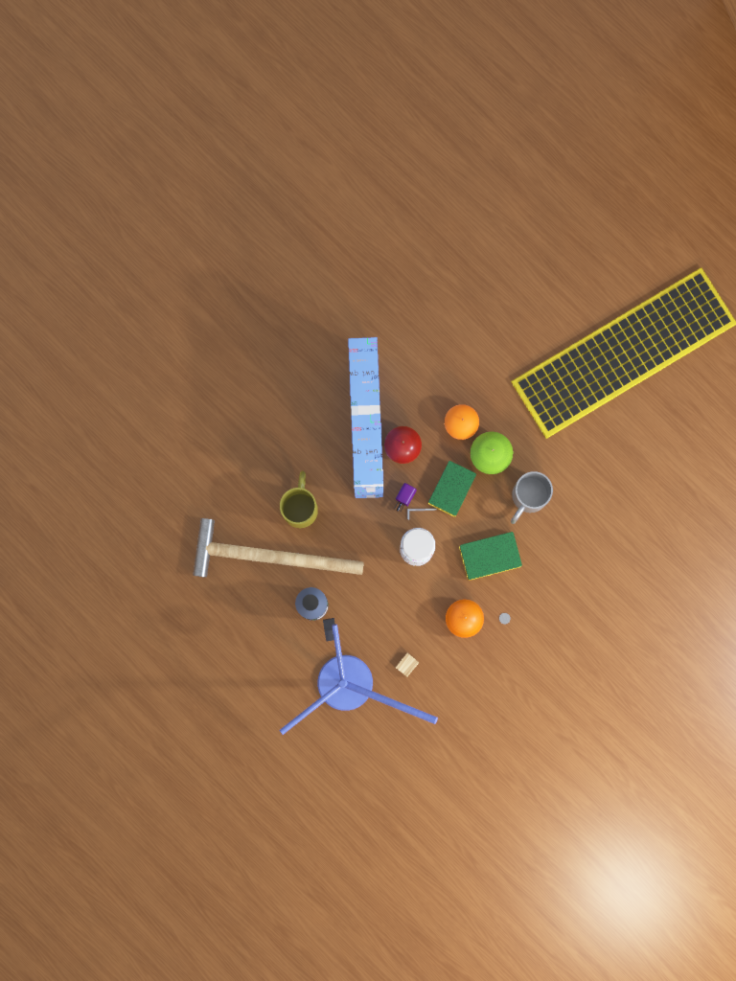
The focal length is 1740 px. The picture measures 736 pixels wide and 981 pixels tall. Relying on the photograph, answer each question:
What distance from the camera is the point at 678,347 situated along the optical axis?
3354mm

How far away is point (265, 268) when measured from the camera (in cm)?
339.1

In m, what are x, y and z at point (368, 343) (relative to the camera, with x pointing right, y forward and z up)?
(0.001, 3.170, 0.269)

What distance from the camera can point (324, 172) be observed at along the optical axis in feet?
11.190

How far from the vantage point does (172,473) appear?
3350 mm

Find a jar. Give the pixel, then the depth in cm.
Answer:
(417,546), 319.9 cm

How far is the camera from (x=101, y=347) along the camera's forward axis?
3377 mm

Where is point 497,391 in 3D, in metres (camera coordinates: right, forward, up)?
(0.252, 3.364, 0.192)

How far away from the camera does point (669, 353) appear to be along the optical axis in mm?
3352

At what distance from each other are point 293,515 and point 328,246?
0.533 m

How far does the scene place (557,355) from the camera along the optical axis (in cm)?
335.6

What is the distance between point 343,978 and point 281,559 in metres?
0.793

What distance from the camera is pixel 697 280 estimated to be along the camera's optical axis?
336.7cm

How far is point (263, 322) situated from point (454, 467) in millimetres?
471

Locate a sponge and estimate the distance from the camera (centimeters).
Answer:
(451, 489), 331.4 centimeters

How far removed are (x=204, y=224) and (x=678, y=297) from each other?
93.3cm
